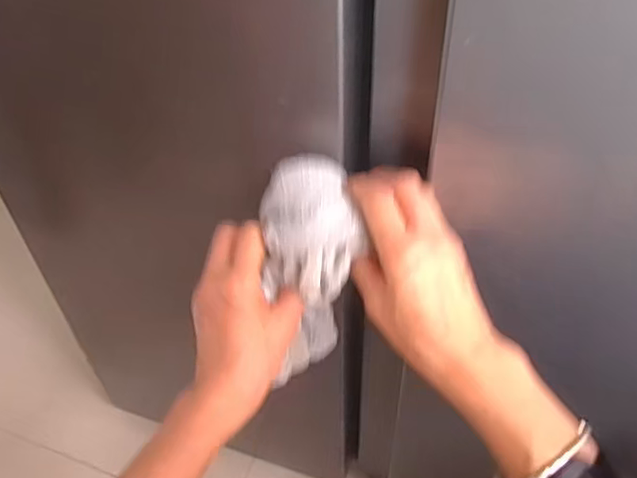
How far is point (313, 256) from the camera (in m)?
0.39
